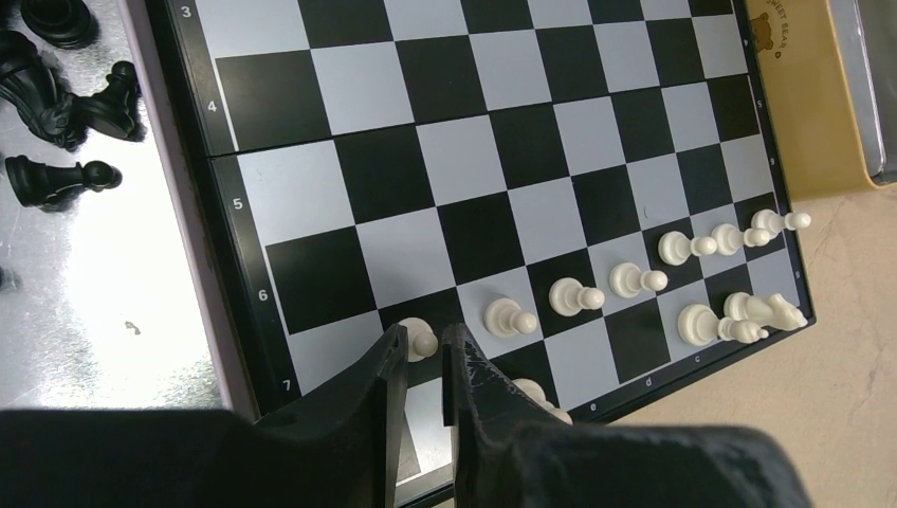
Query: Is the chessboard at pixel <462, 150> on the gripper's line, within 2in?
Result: yes
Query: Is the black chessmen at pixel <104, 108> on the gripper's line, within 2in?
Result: no
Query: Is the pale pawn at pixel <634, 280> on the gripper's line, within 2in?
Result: no
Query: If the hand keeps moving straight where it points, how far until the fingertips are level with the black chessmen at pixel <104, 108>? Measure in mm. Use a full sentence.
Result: The forward distance from the fingertips along the gripper's pointing direction to the black chessmen at pixel <104, 108> is 46mm.
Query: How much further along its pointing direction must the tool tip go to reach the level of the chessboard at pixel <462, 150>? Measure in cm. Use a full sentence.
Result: The approach depth from the fingertips to the chessboard at pixel <462, 150> is about 7.0cm.
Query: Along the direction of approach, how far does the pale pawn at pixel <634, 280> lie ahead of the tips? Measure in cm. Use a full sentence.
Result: The forward distance from the fingertips along the gripper's pointing direction to the pale pawn at pixel <634, 280> is 4.7cm.
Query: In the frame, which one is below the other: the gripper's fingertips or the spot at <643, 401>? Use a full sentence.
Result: In the frame, the spot at <643, 401> is below the gripper's fingertips.
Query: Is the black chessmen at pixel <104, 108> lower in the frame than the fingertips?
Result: No.
